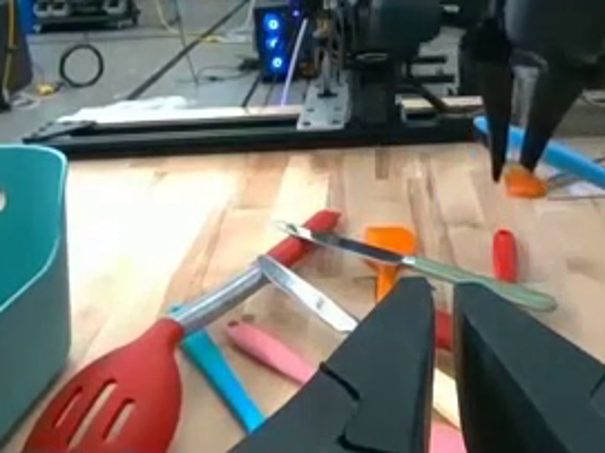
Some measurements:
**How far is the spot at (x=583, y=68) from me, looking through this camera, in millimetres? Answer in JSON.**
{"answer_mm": 362}

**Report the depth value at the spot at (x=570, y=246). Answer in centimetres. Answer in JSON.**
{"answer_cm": 53.7}

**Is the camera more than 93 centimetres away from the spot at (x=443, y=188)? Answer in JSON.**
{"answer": false}

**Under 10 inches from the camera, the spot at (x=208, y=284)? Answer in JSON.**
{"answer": false}

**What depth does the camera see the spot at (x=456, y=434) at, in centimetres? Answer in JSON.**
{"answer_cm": 35.6}

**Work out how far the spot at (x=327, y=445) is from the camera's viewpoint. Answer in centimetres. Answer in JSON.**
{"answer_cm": 6.1}

